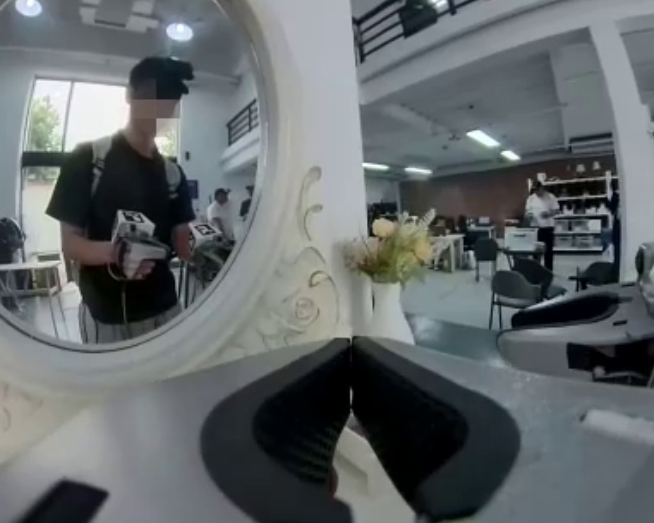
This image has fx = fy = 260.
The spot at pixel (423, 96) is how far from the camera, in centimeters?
241.4

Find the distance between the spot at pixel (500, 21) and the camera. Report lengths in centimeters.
123.0

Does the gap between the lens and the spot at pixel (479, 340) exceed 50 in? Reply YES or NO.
YES

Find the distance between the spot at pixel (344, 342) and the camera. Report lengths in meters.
0.108

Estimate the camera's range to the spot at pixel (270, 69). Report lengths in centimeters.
31.9

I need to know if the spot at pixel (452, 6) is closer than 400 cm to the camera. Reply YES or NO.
YES

